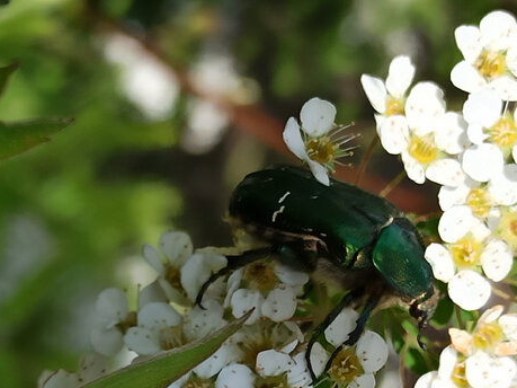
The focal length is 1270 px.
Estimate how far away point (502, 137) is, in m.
0.107
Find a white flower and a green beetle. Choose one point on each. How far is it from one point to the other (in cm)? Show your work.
White flower: pixel (314, 138), depth ≈ 11.2 cm
Green beetle: pixel (333, 240), depth ≈ 10.8 cm
Offset in the image plane ≈ 0.9 cm
Depth offset = 11.2 − 10.8 = 0.4 cm
Distance = √(offset in the image plane² + depth offset²) = √(0.9² + 0.4²) = 1.0 cm
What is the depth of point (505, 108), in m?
0.109
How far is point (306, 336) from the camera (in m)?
0.110
